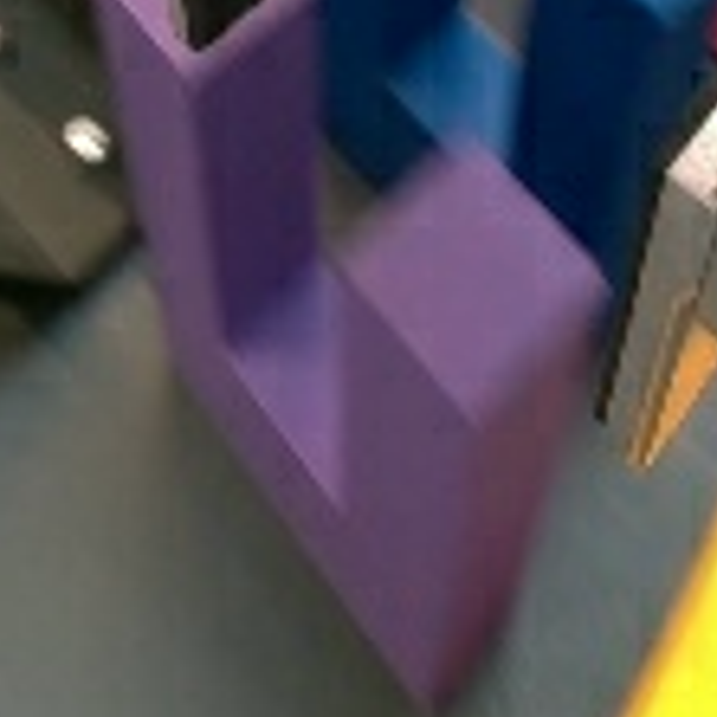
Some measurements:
Quick check: how far is point <216, 274> from point <552, 707>, in inches? Leave out the unit. 4
Quick check: how far is point <80, 675> from point <203, 106>, in inches? Leave out the unit. 4
Quick check: how far is point <687, 565> from point <468, 261>, in inches? Leave out the unit. 5
Estimate how far from the lens point <687, 565> is. Measure in inches. Leave out the unit. 10
Point <255, 125> and point <552, 707>: which is further from the camera? point <552, 707>
